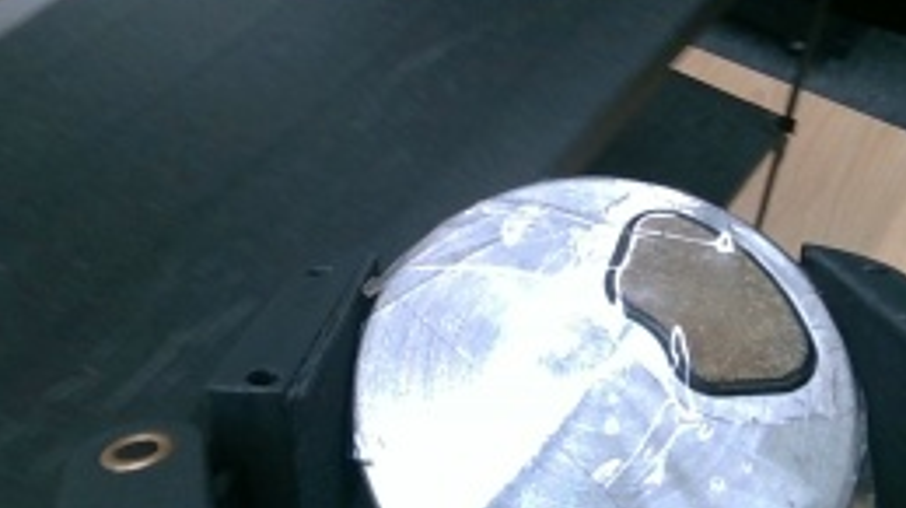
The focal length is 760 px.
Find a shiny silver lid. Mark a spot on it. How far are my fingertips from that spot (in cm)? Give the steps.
Where the fingertips would meet: pixel (572, 306), depth ≈ 11.4 cm
Shiny silver lid: pixel (606, 422), depth ≈ 8.0 cm
Ahead = object depth − fingertip depth = 8.0 − 11.4 = -3.4 cm
Right of the fingertips ≈ 0.1 cm
Down from the fingertips ≈ 1.0 cm
Straight-line distance = √(ahead² + right² + down²) = √((-3.4)² + 0.1² + 1.0²) = 3.5 cm
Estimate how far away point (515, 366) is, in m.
0.084
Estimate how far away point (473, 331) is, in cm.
8.7
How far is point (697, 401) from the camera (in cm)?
8.1
